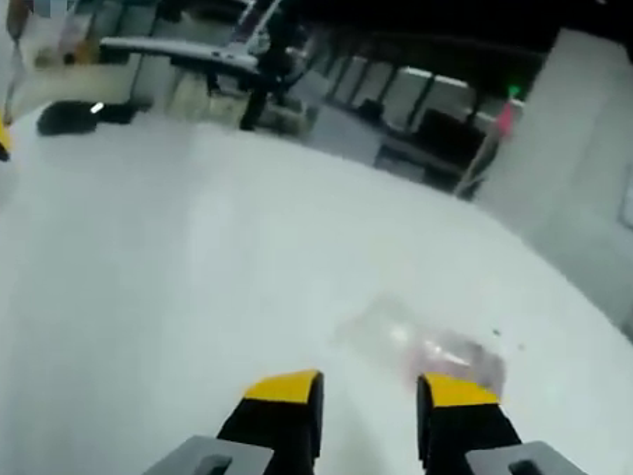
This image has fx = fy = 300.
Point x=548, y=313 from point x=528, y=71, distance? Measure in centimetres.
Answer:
328.7 cm
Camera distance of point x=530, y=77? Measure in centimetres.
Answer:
222.6 cm
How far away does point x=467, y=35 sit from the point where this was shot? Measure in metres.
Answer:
2.783 m
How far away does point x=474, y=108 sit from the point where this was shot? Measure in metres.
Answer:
2.863 m
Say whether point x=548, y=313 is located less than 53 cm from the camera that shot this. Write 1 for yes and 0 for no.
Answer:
1
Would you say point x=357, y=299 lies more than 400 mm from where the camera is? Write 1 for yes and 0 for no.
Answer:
0
